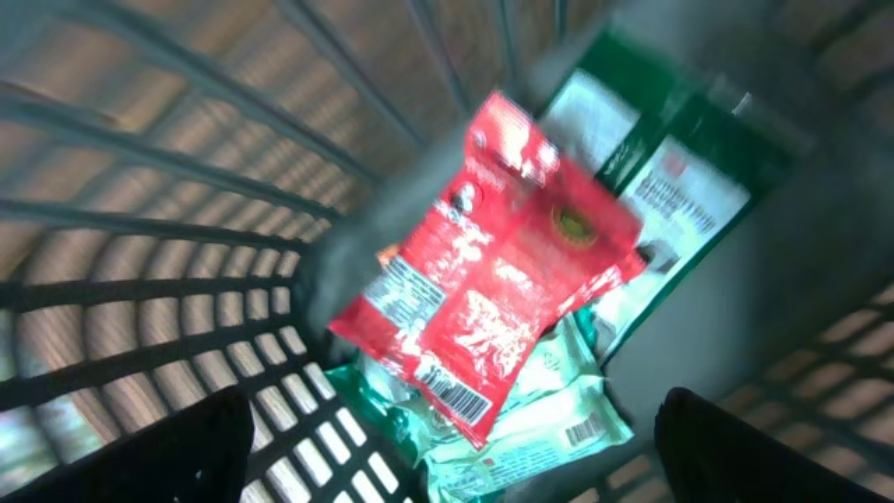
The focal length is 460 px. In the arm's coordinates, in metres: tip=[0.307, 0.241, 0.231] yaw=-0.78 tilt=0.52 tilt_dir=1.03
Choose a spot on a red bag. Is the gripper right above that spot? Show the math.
Red bag: at (517, 250)
Going straight down, the gripper lands at: (486, 328)
Offset right in the picture ≈ 0.016 m
Offset up in the picture ≈ 0.043 m
Picture right, in the arm's axes = (cos(yaw), sin(yaw)) = (cos(-0.78), sin(-0.78)) = (0.711, -0.703)
Picture up, in the arm's axes = (-sin(yaw), cos(yaw)) = (0.703, 0.711)
Move = offset right * picture right + offset up * picture up = 0.016 * (0.711, -0.703) + 0.043 * (0.703, 0.711) = (0.042, 0.019) m
Goal = tip + move = (0.307, 0.241) + (0.042, 0.019) = (0.349, 0.260) m
Length of the move = sqrt(0.042^2 + 0.019^2) = 0.046 m
Lined up (within 0.02 m)? 0.046 >= 0.02, so no
